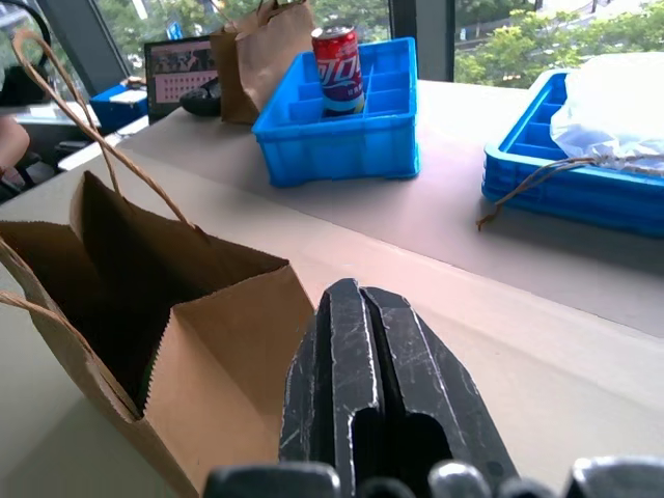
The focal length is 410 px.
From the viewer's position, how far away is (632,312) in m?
0.29

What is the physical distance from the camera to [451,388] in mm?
62

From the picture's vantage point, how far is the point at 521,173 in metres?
0.38

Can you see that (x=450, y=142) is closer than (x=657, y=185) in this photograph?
No

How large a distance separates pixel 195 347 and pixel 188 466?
0.05 m

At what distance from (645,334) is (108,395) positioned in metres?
0.33

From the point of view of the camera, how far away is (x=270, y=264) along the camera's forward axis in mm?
216

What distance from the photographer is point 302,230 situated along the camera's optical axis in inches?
17.22

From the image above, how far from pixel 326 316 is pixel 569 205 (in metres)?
0.38

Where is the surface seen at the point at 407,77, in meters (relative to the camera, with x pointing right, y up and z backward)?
(0.107, 0.230, -0.545)

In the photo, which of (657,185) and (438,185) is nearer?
(657,185)

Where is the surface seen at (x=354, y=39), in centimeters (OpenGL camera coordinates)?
(3.2, 24.5, -47.5)

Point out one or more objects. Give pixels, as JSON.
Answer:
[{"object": "bag", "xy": [156, 353]}]

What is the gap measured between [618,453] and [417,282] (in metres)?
0.18

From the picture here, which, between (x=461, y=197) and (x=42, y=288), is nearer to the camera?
(x=42, y=288)

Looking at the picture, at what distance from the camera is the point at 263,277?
0.691ft

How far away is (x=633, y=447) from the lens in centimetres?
22.7

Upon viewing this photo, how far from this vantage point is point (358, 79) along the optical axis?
1.652ft
